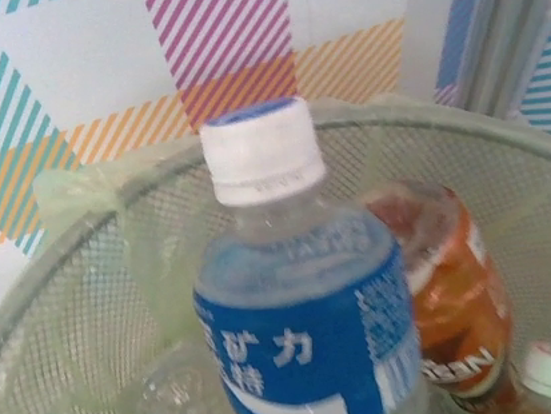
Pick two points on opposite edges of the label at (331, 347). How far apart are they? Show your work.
Real span ≈ 5.6 cm
Endpoints: (222, 374), (414, 328)
Span in the image = √((414 - 222)² + (374 - 328)²) = 197 px
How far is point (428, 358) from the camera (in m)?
0.208
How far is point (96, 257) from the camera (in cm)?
18.9
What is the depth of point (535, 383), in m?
0.220
